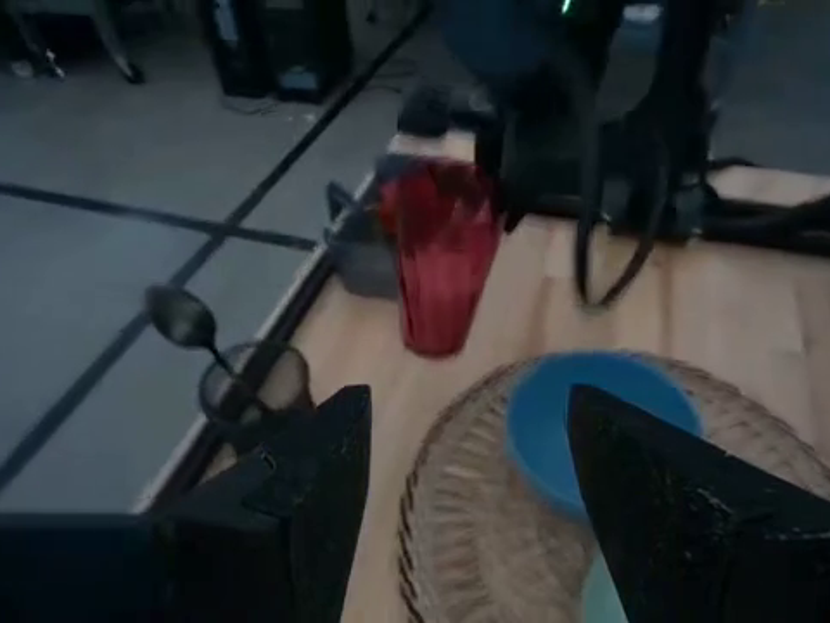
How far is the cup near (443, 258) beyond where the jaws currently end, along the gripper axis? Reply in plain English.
To be level with the cup near (443, 258), the gripper must still advance 13.0 inches.
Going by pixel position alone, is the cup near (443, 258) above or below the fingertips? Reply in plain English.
The cup near (443, 258) appears above the fingertips in the image.
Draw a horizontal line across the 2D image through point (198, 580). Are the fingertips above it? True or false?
True.
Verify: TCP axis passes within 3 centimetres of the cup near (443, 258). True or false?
False.
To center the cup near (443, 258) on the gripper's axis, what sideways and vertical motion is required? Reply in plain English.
The in-plane displacement from the gripper axis to the cup near (443, 258) amounts to 0.1 inches to the left and 2.0 inches down.
